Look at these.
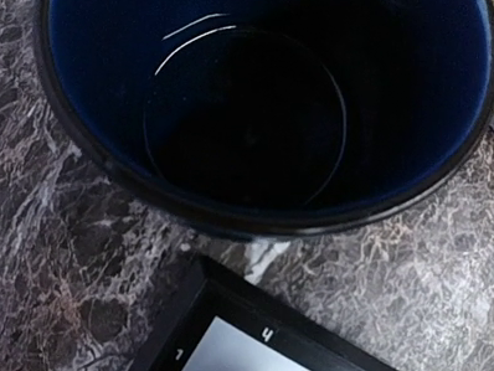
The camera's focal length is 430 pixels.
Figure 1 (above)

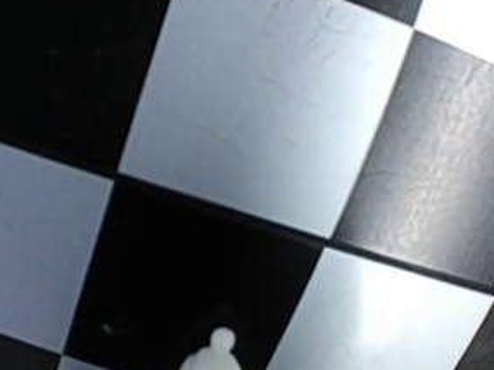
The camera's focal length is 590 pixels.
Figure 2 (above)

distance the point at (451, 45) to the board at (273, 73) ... 1.0 inches
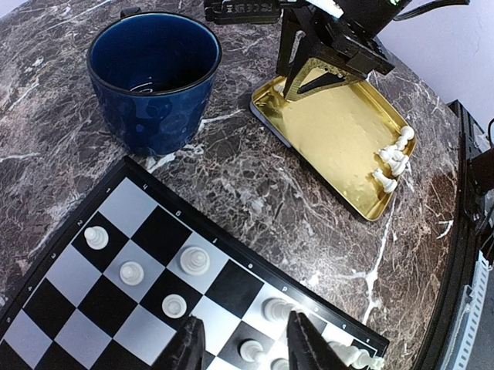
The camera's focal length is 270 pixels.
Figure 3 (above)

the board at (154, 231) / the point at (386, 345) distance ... 8.7 inches
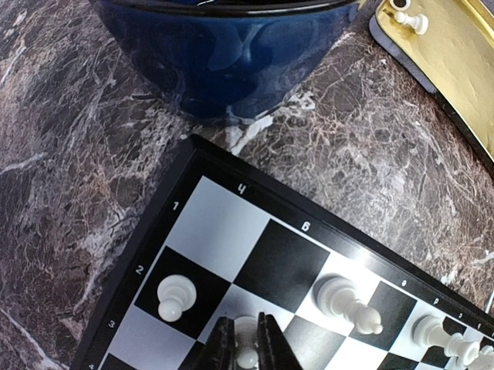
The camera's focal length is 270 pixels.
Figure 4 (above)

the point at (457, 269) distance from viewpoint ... 5.2 inches
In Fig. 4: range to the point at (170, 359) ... 3.9 inches
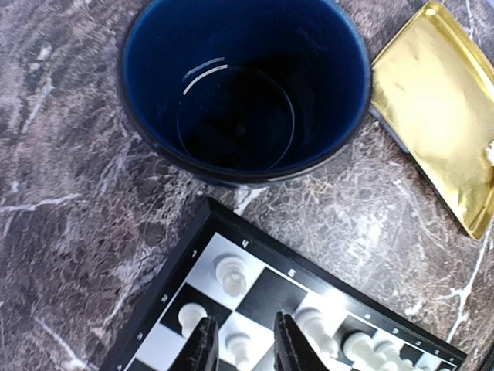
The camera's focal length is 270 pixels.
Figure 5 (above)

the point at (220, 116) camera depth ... 6.1 inches
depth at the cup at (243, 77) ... 6.1 inches
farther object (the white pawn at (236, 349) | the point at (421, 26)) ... The point at (421, 26)
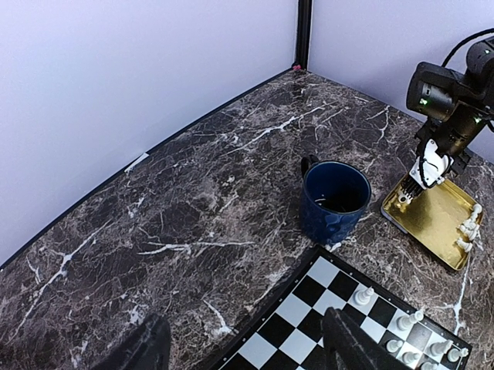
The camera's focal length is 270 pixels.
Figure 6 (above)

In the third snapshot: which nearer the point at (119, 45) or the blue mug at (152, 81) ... The point at (119, 45)
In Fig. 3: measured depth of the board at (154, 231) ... 6.9 inches
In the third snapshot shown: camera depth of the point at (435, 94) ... 15.7 inches
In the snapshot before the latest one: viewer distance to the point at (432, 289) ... 6.5 inches
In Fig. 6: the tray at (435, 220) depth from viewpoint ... 14.2 inches
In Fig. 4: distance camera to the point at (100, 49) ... 5.0 inches
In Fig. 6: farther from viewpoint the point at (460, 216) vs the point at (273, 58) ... The point at (273, 58)
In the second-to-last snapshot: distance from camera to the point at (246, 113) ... 6.2 inches
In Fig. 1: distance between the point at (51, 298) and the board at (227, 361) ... 2.6 inches
